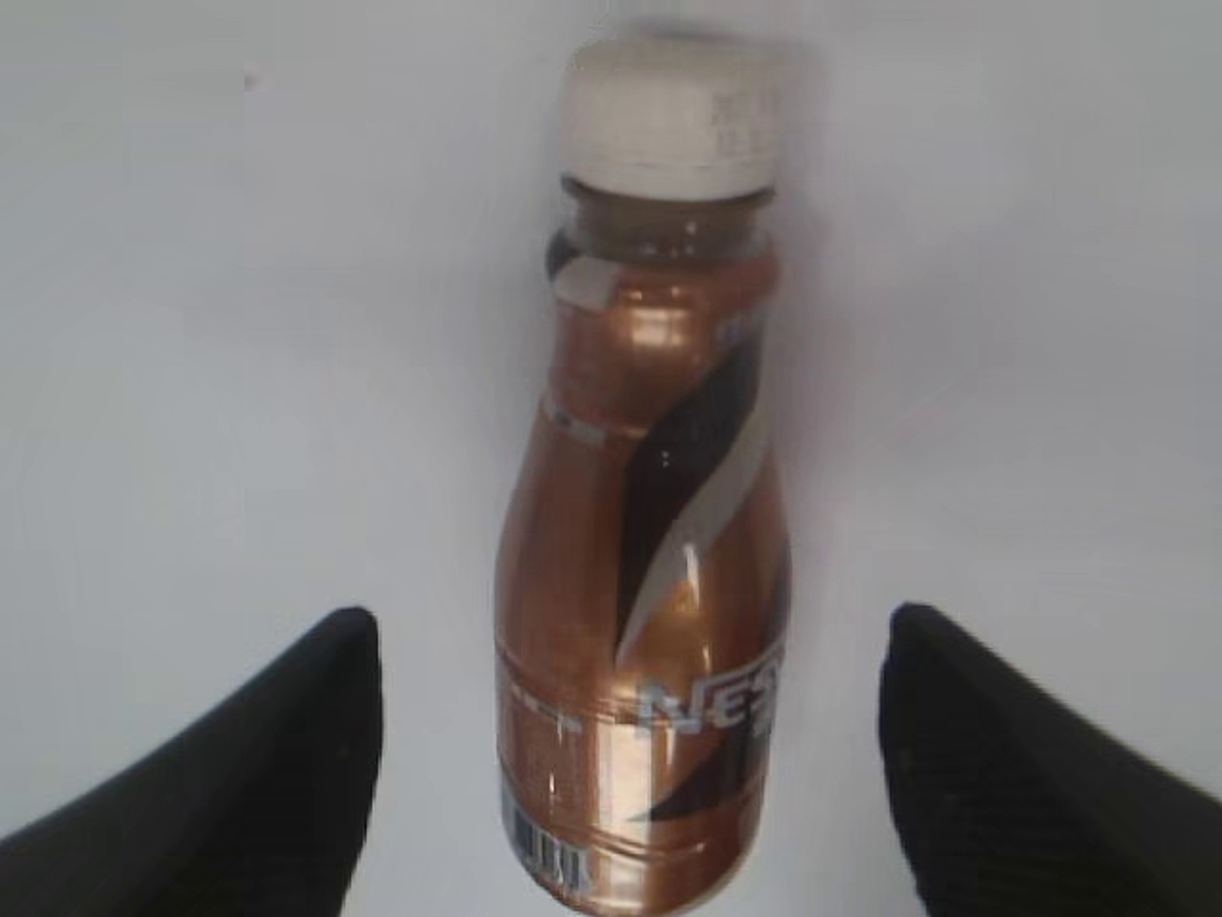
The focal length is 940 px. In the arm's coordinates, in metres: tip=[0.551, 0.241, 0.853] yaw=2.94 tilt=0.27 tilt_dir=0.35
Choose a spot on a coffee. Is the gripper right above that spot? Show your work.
Coffee: pixel (650, 554)
Where the gripper would land: (679, 520)
Offset right in the picture: about -0.004 m
Offset up in the picture: about -0.006 m
Picture right, in the arm's axes = (cos(yaw), sin(yaw)) = (cos(2.94), sin(2.94)) = (-0.980, 0.200)
Picture up, in the arm's axes = (-sin(yaw), cos(yaw)) = (-0.200, -0.980)
Move = offset right * picture right + offset up * picture up = -0.004 * (-0.980, 0.200) + (-0.006) * (-0.200, -0.980) = (0.005, 0.005) m
Goal = tip + move = (0.551, 0.241) + (0.005, 0.005) = (0.556, 0.246) m
Distance to move = sqrt(0.005^2 + 0.005^2) = 0.007 m
Lined up (within 0.02 m)? 0.007 < 0.02, so yes
